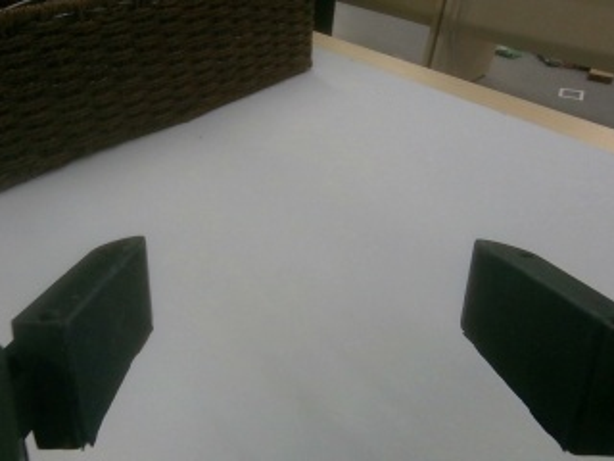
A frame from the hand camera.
sensor-to-point 208,333 distance	23 cm
deeper of point 394,106 and point 419,206	point 394,106
farthest of point 283,121 and point 175,381	point 283,121
distance from point 118,41 to point 394,106	27 cm
Distance (point 298,29, point 175,381)	39 cm
straight-line distance point 208,333 to point 283,121	24 cm
point 118,41 compared to point 298,29, nearer	point 118,41
